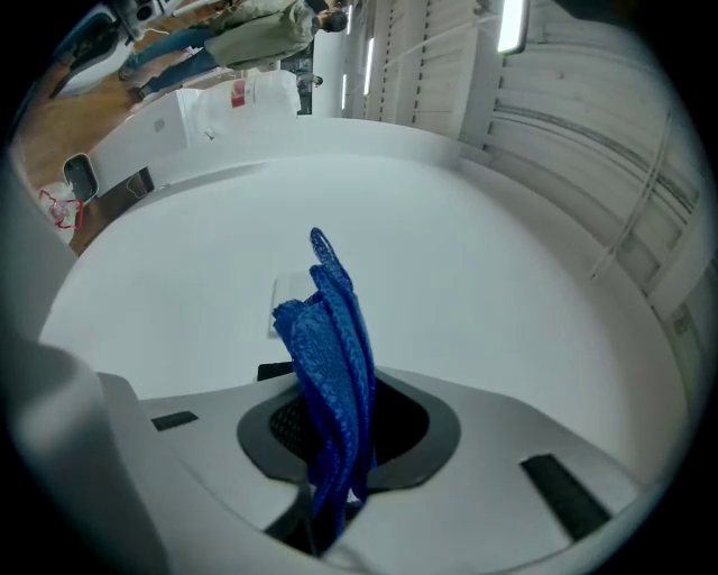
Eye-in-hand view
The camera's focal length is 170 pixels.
[request] The white plate at (288, 285) closer than 10 centimetres to the lens? Yes or no?
[reply] No
[request] Guess how far the cloth at (333, 349) is from the lens. Use a full sentence.
[reply] The cloth at (333, 349) appears at a camera distance of 8.0 centimetres.
[request] Could you check which is nearer to the camera, the spot at (339, 216) or the spot at (349, 294)? Use a full sentence.
[reply] Of the spot at (339, 216) and the spot at (349, 294), the one in front from the camera's view is the spot at (349, 294).
[request] Not the pixel distance, the real one: how far is the white plate at (288, 285) from the spot at (349, 294)? Use a full sentence.
[reply] The distance from the white plate at (288, 285) to the spot at (349, 294) is 14.3 centimetres.
[request] the depth at the spot at (475, 239)? Use a full sentence.
[reply] The distance from the camera to the spot at (475, 239) is 36.3 centimetres.
[request] Estimate the distance between the camera and the spot at (329, 330). Use a full sentence.
[reply] The distance between the camera and the spot at (329, 330) comes out to 8.3 centimetres.
[request] The spot at (459, 275) is how far from the camera? Use a full sentence.
[reply] The depth of the spot at (459, 275) is 26.4 centimetres.
